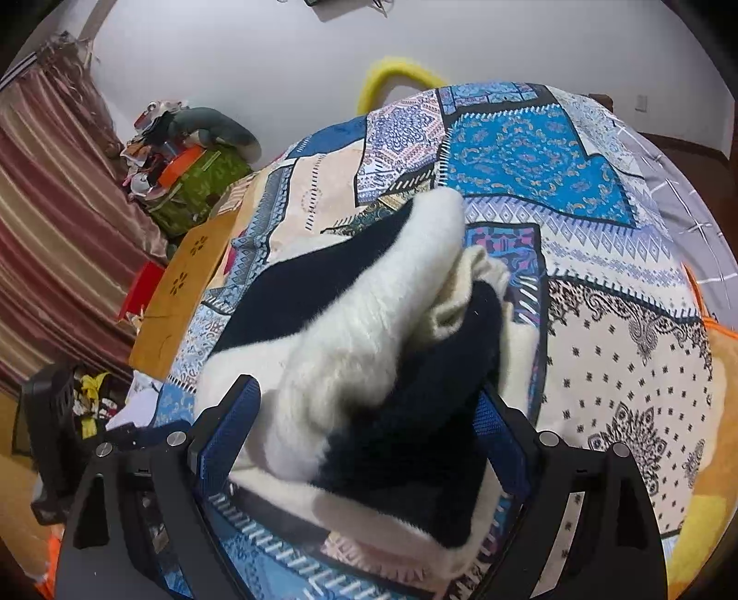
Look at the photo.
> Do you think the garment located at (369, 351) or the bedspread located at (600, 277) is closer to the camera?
the garment
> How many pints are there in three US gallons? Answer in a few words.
24 pints
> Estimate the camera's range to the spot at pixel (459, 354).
10.8 cm
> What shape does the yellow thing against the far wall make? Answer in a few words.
A curved arch
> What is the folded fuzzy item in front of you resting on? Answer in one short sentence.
It is resting on a bed with a patchwork-patterned cover.
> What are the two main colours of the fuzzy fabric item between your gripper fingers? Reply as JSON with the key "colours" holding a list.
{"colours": ["black", "white"]}
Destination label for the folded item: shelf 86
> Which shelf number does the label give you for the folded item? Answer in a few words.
Shelf 86
